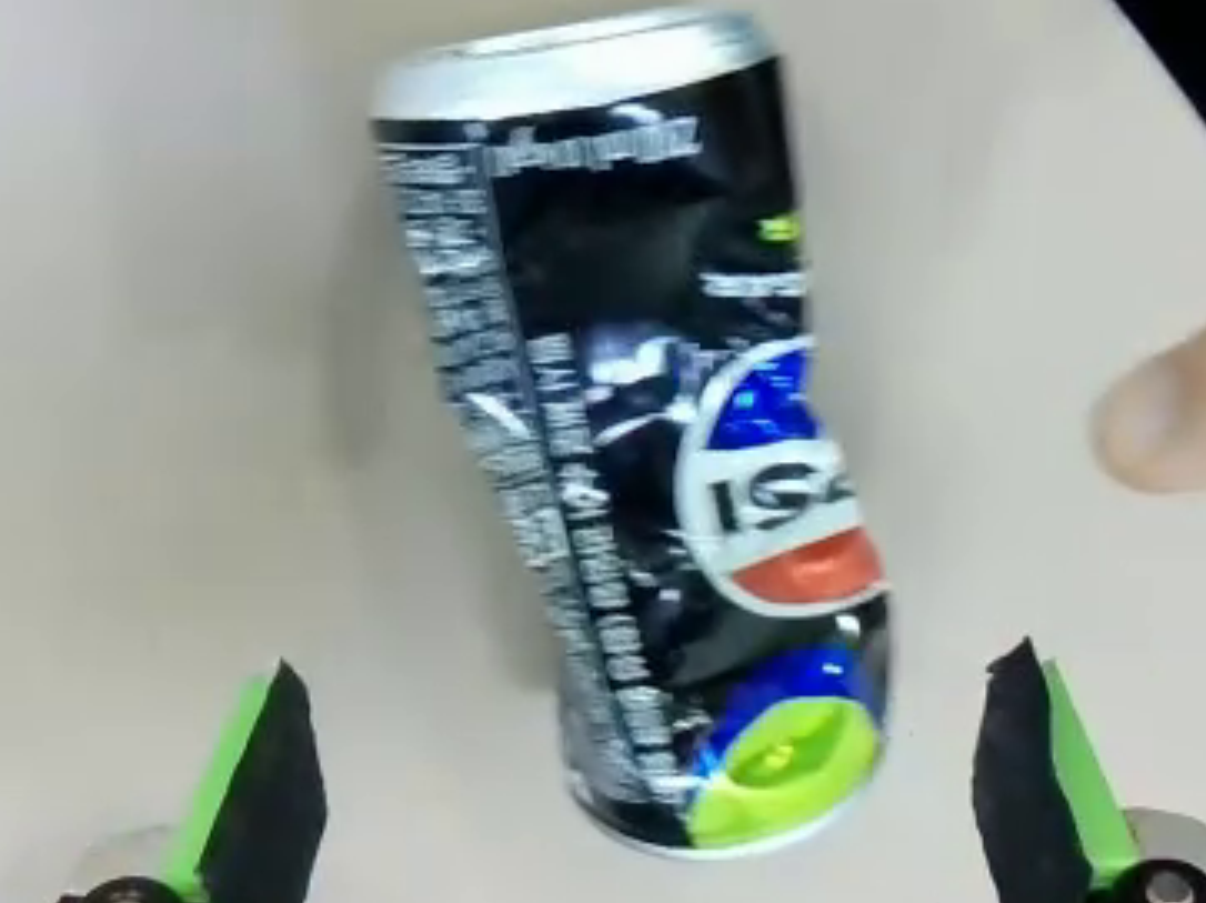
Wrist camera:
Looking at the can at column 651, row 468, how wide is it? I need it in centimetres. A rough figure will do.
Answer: ~4 centimetres
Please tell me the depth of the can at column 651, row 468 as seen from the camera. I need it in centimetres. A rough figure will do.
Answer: ~14 centimetres
